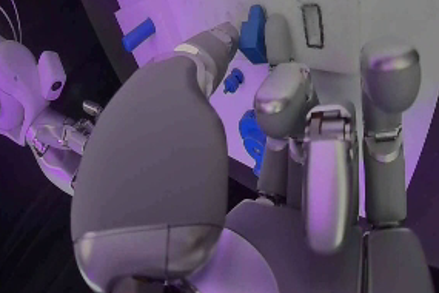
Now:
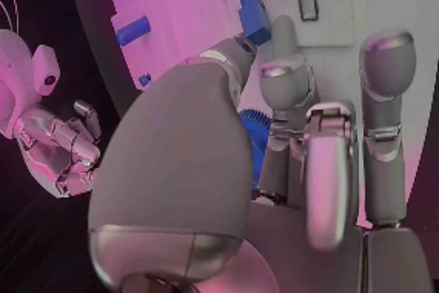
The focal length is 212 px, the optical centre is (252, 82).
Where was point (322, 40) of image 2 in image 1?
[327, 66]
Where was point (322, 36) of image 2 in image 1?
[327, 62]
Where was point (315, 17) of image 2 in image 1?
[320, 45]
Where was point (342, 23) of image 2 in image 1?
[347, 54]
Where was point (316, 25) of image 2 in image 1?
[321, 52]
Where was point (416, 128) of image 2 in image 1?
[412, 146]
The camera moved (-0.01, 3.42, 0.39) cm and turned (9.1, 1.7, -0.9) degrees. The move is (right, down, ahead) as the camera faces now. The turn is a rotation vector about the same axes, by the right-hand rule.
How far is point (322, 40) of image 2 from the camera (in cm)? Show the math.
Same point in image 1: (327, 66)
Lens distortion: too large to triangulate
Depth ≈ 12.7 cm
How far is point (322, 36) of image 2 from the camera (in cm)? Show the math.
Same point in image 1: (327, 62)
Lens distortion: too large to triangulate
Depth ≈ 12.6 cm
